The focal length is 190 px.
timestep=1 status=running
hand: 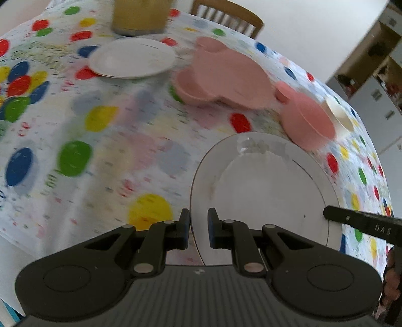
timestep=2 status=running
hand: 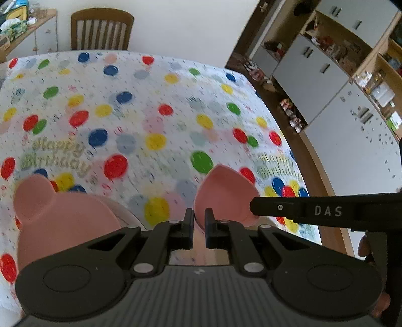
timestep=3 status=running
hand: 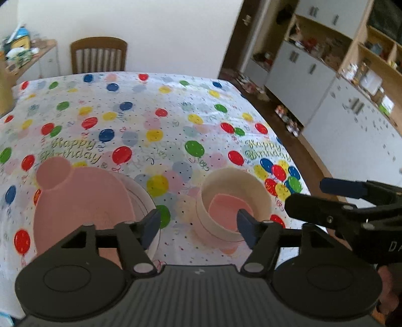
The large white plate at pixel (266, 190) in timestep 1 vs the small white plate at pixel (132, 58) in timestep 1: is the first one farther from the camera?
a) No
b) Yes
a)
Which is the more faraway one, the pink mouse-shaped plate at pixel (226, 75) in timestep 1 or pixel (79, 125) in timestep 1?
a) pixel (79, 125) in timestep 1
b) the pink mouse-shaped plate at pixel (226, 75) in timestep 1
b)
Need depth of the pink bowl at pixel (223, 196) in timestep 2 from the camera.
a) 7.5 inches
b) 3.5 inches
a)
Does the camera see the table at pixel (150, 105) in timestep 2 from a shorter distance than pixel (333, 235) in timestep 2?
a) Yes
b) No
a)
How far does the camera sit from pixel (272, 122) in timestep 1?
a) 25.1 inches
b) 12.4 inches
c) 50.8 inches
b)
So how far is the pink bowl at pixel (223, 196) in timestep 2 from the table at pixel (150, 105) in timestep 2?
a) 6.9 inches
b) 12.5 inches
b)
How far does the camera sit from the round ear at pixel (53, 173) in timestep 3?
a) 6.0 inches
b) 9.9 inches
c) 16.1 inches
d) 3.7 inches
b)
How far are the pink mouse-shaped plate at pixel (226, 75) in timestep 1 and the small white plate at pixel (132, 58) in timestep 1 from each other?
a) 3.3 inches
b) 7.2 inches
b)
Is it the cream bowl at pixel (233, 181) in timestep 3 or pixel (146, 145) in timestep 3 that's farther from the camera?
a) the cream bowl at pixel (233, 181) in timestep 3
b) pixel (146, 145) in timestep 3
b)
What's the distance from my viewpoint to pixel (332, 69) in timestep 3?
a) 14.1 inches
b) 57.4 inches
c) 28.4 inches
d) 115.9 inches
b)
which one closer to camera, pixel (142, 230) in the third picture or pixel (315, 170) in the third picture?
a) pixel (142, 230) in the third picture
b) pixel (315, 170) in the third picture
a)
